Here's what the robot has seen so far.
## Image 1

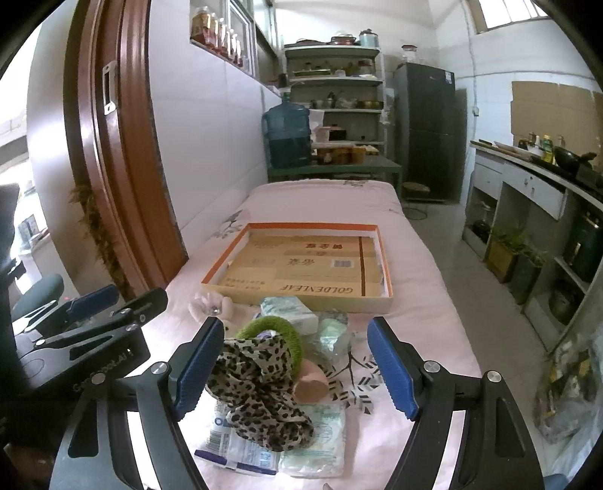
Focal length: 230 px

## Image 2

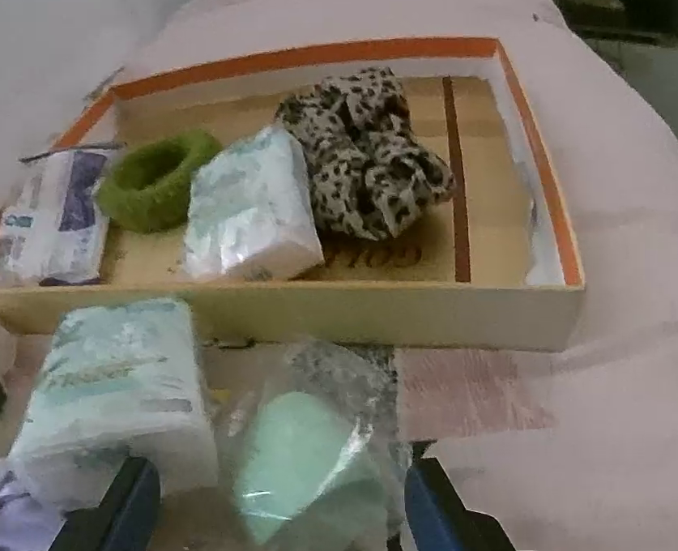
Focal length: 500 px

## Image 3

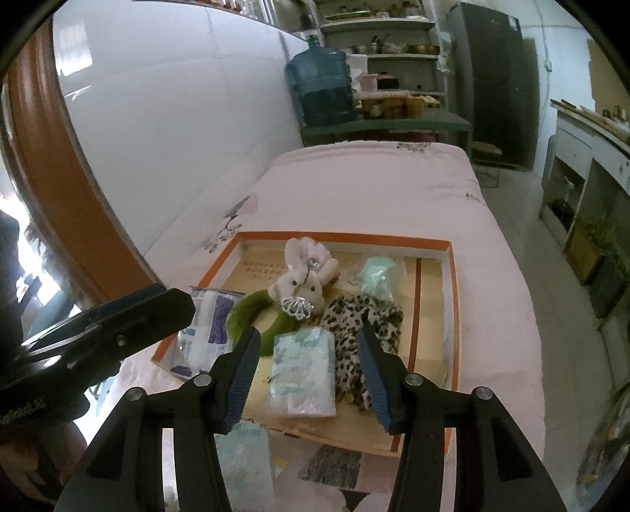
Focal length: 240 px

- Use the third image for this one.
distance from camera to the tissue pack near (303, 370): 18 centimeters
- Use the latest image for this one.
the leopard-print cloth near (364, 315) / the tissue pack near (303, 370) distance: 8 centimeters
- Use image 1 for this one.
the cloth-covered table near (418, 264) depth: 41 centimeters
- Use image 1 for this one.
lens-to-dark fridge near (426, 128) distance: 178 centimeters
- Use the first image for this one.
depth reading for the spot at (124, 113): 25 centimeters
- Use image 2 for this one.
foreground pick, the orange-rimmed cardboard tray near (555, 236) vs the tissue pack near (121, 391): the tissue pack
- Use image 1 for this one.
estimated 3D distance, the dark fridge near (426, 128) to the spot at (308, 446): 251 centimeters
